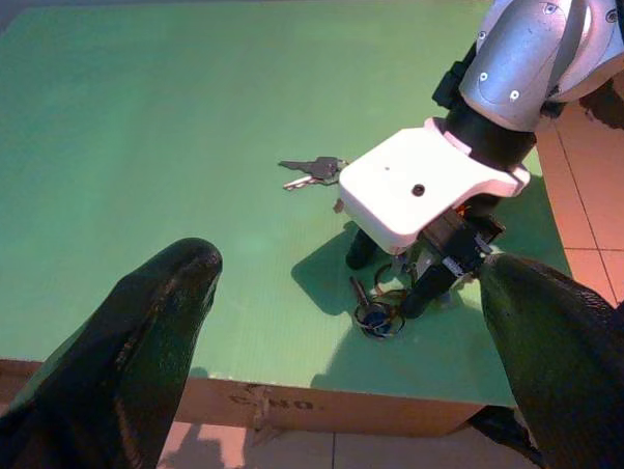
The spot at pixel (507, 352) — depth?
Measured from the camera, the spot at pixel (507, 352) is 9.0 centimetres away.
How far is it from the spot at pixel (507, 352) over to the spot at pixel (514, 340)?
The distance separating the spot at pixel (507, 352) and the spot at pixel (514, 340) is roughly 0.5 centimetres.
please estimate depth for the spot at pixel (250, 204)
The range from the camera to the spot at pixel (250, 204) is 31.9 centimetres.
Does the spot at pixel (514, 340) appear closer to the camera than the spot at pixel (337, 103) in this picture? (Y/N)
Y
Relative to the spot at pixel (217, 109), how far back does the spot at pixel (213, 26) sit?
Relative to the camera, the spot at pixel (213, 26) is deeper than the spot at pixel (217, 109) by 8.3 centimetres.
How far from the spot at pixel (578, 321) is the spot at pixel (217, 109)?
Going straight from the spot at pixel (217, 109) to the spot at pixel (578, 321) covers 36.6 centimetres.
In this image, is the spot at pixel (578, 321) over 3 centimetres away from the camera? (Y/N)
Y
